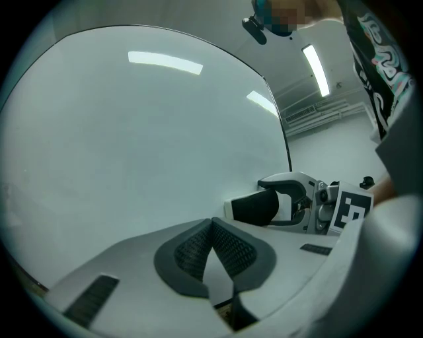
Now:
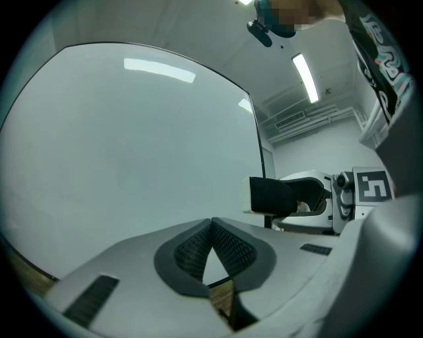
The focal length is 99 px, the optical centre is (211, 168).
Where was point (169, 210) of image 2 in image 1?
[178, 209]
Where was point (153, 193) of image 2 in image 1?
[152, 181]
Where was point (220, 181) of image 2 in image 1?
[247, 168]
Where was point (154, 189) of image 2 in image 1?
[154, 175]
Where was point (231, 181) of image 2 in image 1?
[259, 169]
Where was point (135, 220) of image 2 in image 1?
[124, 222]
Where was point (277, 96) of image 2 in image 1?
[287, 89]
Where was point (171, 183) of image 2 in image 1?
[182, 167]
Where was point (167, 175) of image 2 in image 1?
[176, 154]
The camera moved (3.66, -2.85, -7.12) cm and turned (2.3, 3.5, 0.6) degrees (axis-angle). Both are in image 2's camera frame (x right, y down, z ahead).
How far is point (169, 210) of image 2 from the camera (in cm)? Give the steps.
Match in image 1: (178, 209)
Lens distortion: too large to triangulate
Depth by eye ≈ 18.9 cm
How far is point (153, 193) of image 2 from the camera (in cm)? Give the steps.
Match in image 1: (152, 181)
Lens distortion: too large to triangulate
Depth by eye ≈ 18.0 cm
